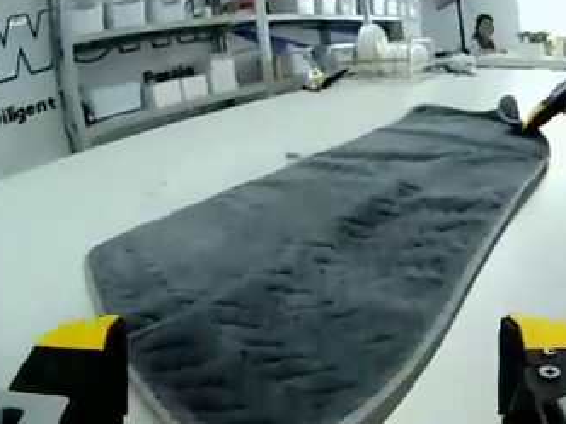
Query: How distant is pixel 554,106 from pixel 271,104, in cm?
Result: Around 96.0cm, point to point.
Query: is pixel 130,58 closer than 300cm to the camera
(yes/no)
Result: Yes.
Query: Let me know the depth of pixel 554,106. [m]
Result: About 0.399m from the camera.
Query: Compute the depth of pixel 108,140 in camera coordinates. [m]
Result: Roughly 2.432m.
